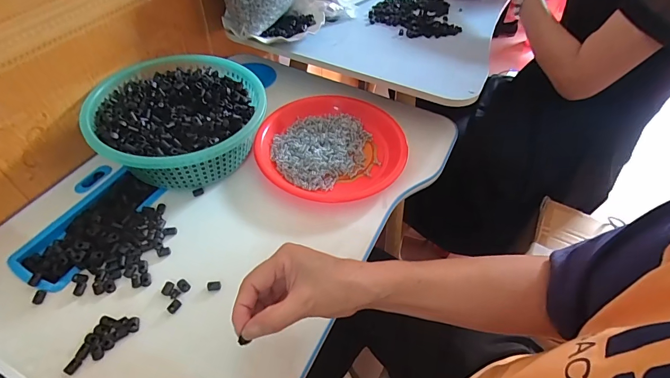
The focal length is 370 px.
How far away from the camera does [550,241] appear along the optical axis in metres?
0.734

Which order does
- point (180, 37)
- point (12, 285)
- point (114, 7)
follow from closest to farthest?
point (12, 285), point (114, 7), point (180, 37)

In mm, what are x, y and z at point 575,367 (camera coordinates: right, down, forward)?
(151, 112, 235)

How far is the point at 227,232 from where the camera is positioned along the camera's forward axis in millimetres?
493

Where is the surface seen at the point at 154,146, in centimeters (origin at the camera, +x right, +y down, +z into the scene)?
(-23.6, -5.6, 48.8)

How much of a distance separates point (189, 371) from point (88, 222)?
0.250 metres

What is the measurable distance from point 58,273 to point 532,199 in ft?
2.876

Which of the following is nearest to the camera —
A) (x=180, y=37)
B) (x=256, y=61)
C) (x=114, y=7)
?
(x=114, y=7)

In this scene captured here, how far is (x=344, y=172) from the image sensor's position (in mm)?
559

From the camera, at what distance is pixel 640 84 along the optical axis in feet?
2.196

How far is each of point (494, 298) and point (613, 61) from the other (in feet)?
1.707

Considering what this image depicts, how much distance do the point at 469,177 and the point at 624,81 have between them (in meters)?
0.313

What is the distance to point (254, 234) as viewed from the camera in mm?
490

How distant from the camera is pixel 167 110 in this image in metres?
0.543

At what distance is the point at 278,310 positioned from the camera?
0.999ft

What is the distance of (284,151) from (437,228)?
537 millimetres

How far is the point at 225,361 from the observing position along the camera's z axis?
39.1 cm

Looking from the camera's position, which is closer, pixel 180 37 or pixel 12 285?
pixel 12 285

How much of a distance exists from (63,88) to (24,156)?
10.6 cm

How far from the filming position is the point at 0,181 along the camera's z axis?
492mm

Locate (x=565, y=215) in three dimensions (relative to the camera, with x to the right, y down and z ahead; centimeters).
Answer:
(48.9, 5.7, 79.2)

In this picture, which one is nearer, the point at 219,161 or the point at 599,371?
the point at 599,371

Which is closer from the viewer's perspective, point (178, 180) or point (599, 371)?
point (599, 371)
